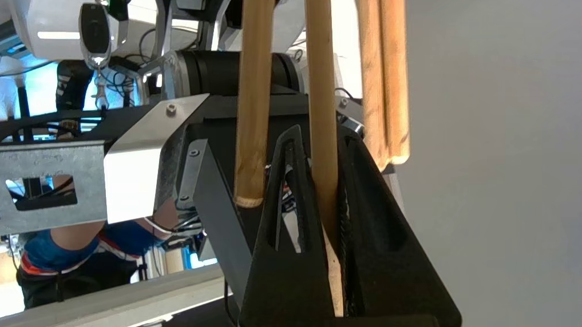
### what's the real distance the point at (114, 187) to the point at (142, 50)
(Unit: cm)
about 90.9 cm

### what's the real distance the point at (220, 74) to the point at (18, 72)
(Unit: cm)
about 106.3 cm

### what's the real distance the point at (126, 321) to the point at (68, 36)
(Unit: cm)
about 57.7 cm

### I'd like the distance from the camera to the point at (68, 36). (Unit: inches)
about 25.9 in

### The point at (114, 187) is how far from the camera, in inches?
about 15.0 in

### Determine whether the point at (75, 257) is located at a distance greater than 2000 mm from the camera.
no

